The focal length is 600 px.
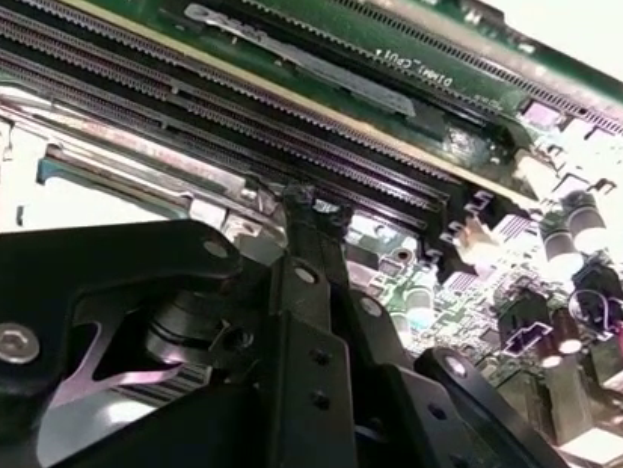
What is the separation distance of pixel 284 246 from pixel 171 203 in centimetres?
3.9

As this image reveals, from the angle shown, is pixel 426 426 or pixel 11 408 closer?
pixel 11 408

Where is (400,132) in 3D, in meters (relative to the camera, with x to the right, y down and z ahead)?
(0.016, -0.019, 0.113)

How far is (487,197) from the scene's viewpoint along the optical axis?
13.8cm

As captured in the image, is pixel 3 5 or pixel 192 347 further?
pixel 3 5

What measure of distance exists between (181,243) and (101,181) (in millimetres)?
61

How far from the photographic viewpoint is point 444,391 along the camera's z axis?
0.327 ft

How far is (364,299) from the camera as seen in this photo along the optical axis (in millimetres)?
128

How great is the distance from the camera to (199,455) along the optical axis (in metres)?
0.07

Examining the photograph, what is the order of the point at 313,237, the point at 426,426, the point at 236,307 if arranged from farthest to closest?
the point at 313,237 > the point at 236,307 > the point at 426,426

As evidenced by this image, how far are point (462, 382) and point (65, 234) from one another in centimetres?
7.7

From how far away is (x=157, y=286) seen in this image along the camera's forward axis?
0.10m

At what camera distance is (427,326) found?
0.624ft

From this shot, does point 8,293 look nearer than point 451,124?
Yes

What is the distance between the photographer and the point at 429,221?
156mm

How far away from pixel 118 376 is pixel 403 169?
8.5 cm

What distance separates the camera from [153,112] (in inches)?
5.62

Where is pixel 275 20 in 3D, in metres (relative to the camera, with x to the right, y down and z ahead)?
(-0.008, -0.045, 0.129)

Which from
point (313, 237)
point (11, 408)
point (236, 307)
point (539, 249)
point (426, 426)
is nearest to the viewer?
point (11, 408)

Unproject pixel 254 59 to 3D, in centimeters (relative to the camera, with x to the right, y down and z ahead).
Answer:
(-1.1, -3.1, 11.0)

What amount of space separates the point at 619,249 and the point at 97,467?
14.6 cm

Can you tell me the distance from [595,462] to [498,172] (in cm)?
11.0

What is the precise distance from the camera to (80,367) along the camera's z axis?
0.297ft
